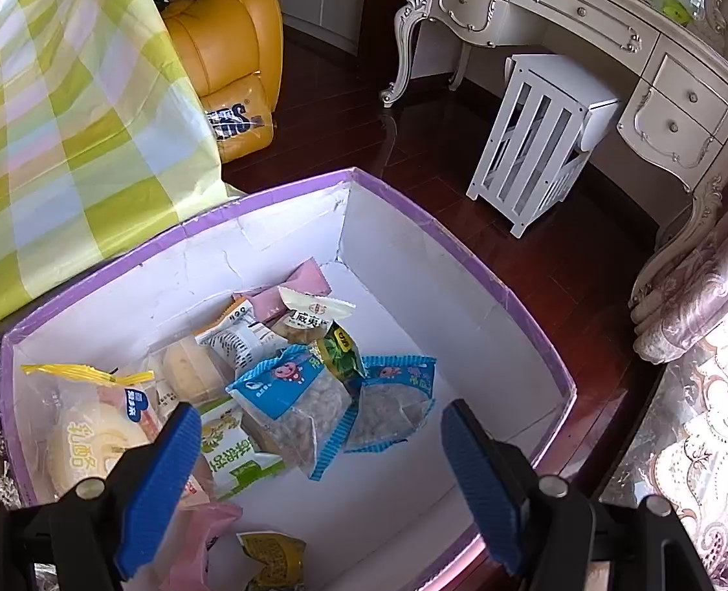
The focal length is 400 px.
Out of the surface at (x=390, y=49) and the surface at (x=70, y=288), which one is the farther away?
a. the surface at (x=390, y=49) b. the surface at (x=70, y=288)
a
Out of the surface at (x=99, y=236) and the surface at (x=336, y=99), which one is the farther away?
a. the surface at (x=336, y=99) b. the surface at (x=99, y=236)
a
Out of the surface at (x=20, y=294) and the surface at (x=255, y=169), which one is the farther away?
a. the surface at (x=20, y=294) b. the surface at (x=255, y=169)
b
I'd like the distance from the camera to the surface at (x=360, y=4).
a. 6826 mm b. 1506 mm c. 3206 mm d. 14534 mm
b
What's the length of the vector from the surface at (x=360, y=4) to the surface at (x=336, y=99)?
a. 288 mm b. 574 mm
b
